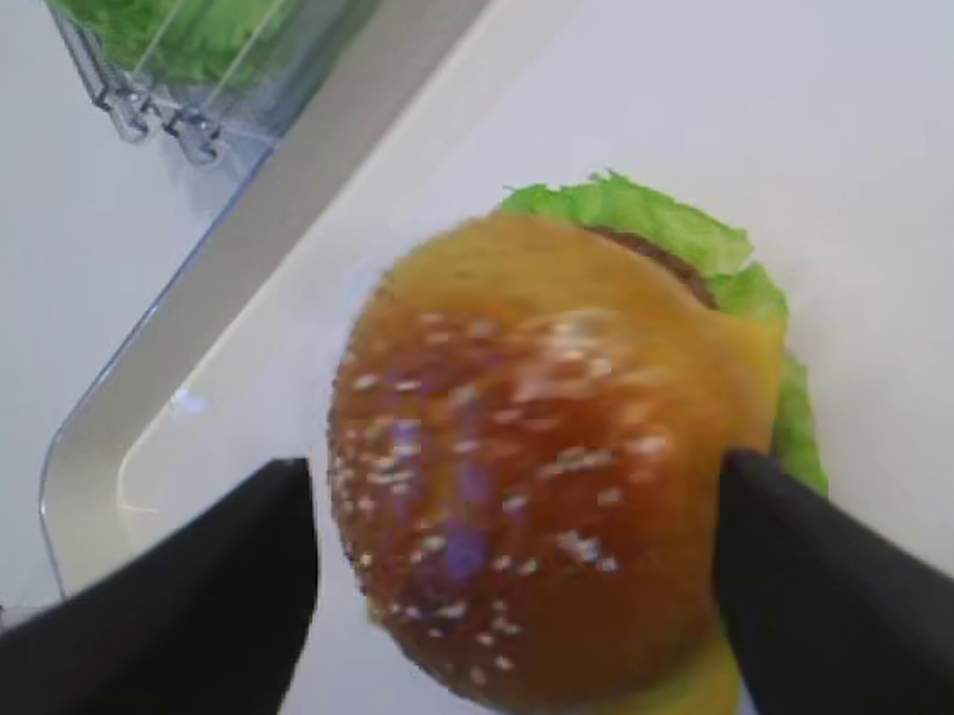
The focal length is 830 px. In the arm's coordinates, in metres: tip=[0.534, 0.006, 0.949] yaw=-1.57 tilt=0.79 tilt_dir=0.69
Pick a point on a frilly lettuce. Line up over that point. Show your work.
Frilly lettuce: pixel (639, 214)
Spot straight below the gripper: (530, 545)
Gap right in the picture ~ -0.001 m
Gap up in the picture ~ 0.070 m
Picture right, in the arm's axes = (cos(yaw), sin(yaw)) = (cos(-1.57), sin(-1.57)) = (0.001, -1.000)
Picture up, in the arm's axes = (-sin(yaw), cos(yaw)) = (1.000, 0.001)
Move = gap right * picture right + gap up * picture up = -0.001 * (0.001, -1.000) + 0.070 * (1.000, 0.001) = (0.070, 0.001) m
Target = tip + move = (0.534, 0.006) + (0.070, 0.001) = (0.604, 0.007) m
Length of the move = sqrt(0.070**2 + 0.001**2) = 0.070 m
Lined up before moving (within 0.02 m)? 0.070 >= 0.02, so no
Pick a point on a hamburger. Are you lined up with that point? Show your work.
Hamburger: pixel (520, 394)
Spot straight below the gripper: (530, 545)
Gap right in the picture ~ 0.000 m
Gap up in the picture ~ 0.023 m
Picture right, in the arm's axes = (cos(yaw), sin(yaw)) = (cos(-1.57), sin(-1.57)) = (0.001, -1.000)
Picture up, in the arm's axes = (-sin(yaw), cos(yaw)) = (1.000, 0.001)
Move = gap right * picture right + gap up * picture up = 0.000 * (0.001, -1.000) + 0.023 * (1.000, 0.001) = (0.023, 0.000) m
Target = tip + move = (0.534, 0.006) + (0.023, 0.000) = (0.557, 0.006) m
Length of the move = sqrt(0.023**2 + 0.000**2) = 0.023 m
Lined up (within 0.02 m)? 0.023 >= 0.02, so no
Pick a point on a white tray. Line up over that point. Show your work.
White tray: pixel (114, 478)
Spot straight below the gripper: (530, 545)
Gap right in the picture ~ -0.243 m
Gap up in the picture ~ 0.024 m
Picture right, in the arm's axes = (cos(yaw), sin(yaw)) = (cos(-1.57), sin(-1.57)) = (0.001, -1.000)
Picture up, in the arm's axes = (-sin(yaw), cos(yaw)) = (1.000, 0.001)
Move = gap right * picture right + gap up * picture up = -0.243 * (0.001, -1.000) + 0.024 * (1.000, 0.001) = (0.024, 0.243) m
Target = tip + move = (0.534, 0.006) + (0.024, 0.243) = (0.558, 0.249) m
Length of the move = sqrt(0.024**2 + 0.243**2) = 0.244 m
Lined up before moving (within 0.02 m)? 0.244 >= 0.02, so no
